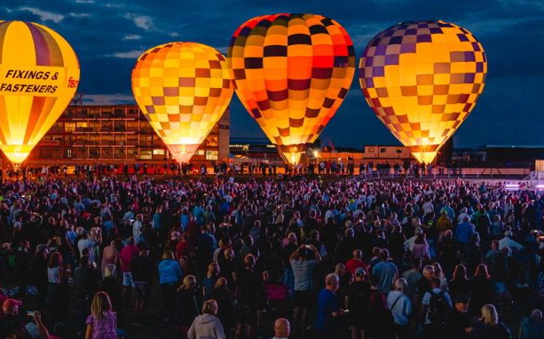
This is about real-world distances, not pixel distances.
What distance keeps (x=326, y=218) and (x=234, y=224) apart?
7.46 ft

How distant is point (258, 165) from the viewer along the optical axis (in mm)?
56298

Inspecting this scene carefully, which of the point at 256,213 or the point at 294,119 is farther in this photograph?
the point at 294,119

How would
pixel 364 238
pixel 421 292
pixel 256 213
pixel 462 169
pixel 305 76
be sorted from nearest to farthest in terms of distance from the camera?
1. pixel 421 292
2. pixel 364 238
3. pixel 256 213
4. pixel 305 76
5. pixel 462 169

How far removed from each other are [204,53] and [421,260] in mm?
31386

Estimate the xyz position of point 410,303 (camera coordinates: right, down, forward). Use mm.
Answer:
(1777, 1713, 8291)

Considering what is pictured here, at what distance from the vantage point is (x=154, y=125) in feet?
138

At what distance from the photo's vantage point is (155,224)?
51.3 feet

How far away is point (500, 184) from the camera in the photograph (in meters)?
34.5

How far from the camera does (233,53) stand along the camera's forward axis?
3551 cm

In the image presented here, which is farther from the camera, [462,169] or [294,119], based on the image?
[462,169]

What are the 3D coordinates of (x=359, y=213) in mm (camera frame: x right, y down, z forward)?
(2167, 1081, 15948)

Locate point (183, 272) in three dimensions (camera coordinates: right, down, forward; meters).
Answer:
(-1.37, 1.61, 10.13)

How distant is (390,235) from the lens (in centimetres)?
1376

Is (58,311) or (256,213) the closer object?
(58,311)

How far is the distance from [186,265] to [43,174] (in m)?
35.8

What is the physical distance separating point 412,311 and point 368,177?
28535 mm

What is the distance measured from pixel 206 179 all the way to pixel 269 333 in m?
28.0

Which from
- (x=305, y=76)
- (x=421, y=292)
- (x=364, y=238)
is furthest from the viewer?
(x=305, y=76)

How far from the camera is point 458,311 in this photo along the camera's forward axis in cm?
753

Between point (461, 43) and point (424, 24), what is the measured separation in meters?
2.35

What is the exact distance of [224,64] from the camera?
40.8 meters

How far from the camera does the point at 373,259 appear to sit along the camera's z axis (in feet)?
33.8
